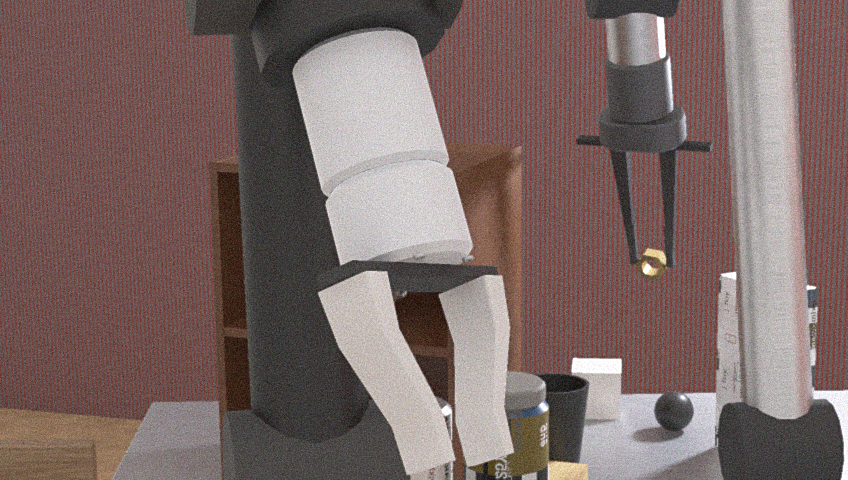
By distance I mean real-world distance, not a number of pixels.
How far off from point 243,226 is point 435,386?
46.9 cm

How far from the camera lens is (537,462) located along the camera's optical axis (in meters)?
1.187

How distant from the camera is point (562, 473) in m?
1.331

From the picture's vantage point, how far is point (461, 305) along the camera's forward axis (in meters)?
0.667

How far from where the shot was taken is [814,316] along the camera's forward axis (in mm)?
1384

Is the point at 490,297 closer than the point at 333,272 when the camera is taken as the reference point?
No

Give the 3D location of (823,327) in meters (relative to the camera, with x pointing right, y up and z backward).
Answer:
(1.035, -0.227, -3.912)

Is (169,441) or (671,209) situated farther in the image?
(169,441)

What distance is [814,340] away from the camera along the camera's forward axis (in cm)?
138.9

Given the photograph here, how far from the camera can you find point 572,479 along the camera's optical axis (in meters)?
1.316

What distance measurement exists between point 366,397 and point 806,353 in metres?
0.317

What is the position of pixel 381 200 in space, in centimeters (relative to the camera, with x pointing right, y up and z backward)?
(-1.8, 1.6, -62.2)

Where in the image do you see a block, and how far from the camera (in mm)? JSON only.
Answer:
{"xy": [601, 387], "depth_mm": 1554}

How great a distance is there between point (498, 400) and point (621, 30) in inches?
29.51

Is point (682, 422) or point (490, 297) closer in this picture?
point (490, 297)

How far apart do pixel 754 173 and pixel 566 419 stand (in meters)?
0.365

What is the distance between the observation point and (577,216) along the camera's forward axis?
4043 millimetres

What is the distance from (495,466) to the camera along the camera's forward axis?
3.869 feet
